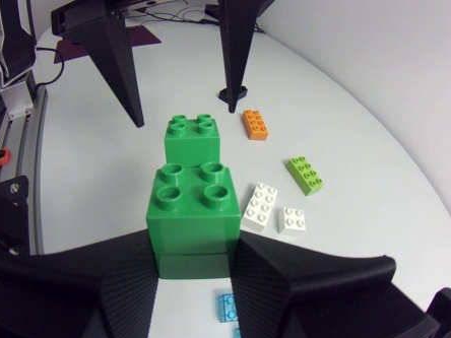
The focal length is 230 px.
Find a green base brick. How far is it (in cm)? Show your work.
Location: (192, 214)
Opposite edges: (148, 208), (238, 208)
Size in pixels = 238 − 148 = 90 px
True size ≈ 3.0 cm
Distance from the camera = focal length × true size / size in pixels = 230 × 3.0 / 90 = 7.7 cm
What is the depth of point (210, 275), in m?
0.090
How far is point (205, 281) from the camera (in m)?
0.239
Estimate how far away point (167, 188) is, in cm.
8.1
